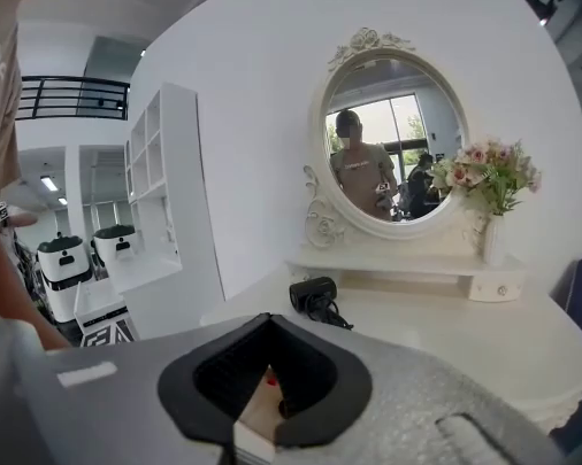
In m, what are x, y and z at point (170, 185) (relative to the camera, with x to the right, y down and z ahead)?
(-0.628, -0.253, 0.770)

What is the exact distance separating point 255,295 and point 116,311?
722 millimetres

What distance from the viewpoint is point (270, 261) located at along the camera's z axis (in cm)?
80.2

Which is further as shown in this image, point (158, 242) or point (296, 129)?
point (158, 242)

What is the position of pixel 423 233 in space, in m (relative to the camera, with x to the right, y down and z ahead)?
(0.397, 0.003, 0.461)

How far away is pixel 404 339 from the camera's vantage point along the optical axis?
29.2cm

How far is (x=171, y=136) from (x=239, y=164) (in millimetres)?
453

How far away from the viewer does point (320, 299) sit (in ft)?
1.325

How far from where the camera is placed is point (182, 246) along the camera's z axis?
83.2cm

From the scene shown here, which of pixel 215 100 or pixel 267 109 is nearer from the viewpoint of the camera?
pixel 267 109

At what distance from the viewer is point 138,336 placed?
1.979 ft

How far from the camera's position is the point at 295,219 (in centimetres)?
69.0

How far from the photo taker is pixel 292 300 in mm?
451

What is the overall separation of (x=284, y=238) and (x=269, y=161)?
0.332m

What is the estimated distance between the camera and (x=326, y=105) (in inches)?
20.58

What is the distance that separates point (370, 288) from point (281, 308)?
0.916 ft

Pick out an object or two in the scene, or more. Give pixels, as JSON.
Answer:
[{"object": "oval mirror", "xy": [391, 145]}]

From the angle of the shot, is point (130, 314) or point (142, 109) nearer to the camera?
point (130, 314)
